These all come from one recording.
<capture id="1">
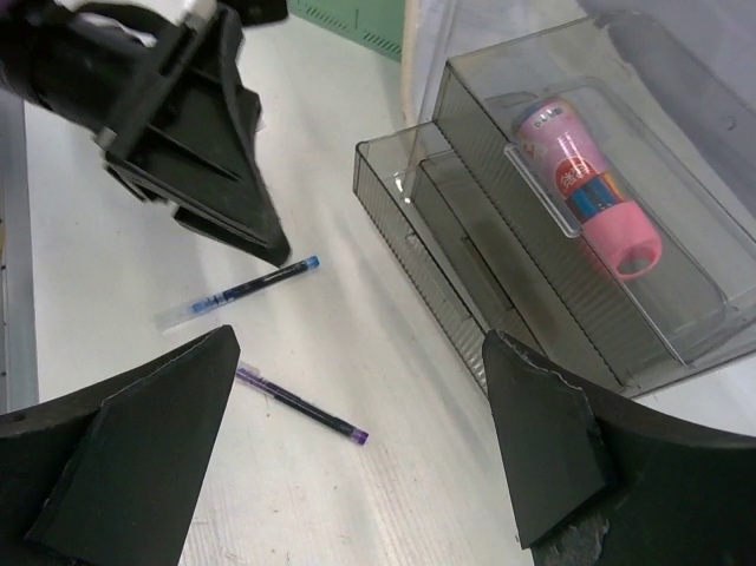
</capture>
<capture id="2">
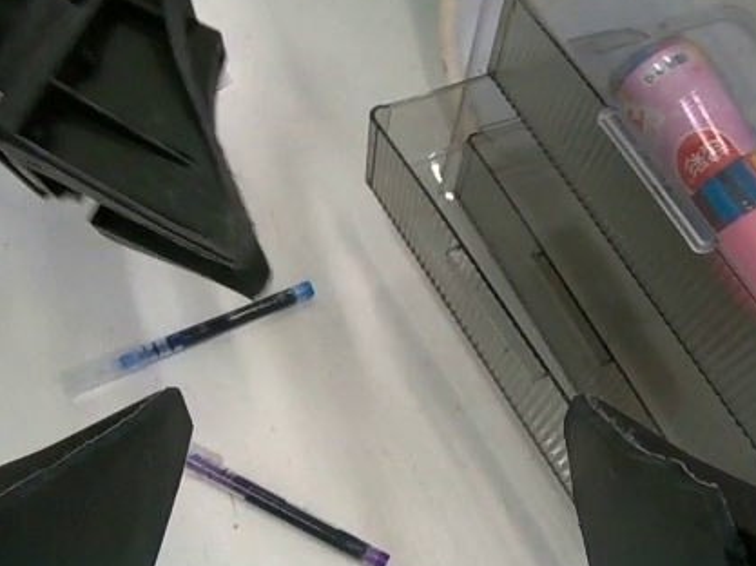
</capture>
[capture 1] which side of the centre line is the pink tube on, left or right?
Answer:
right
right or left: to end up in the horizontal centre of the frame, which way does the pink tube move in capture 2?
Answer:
left
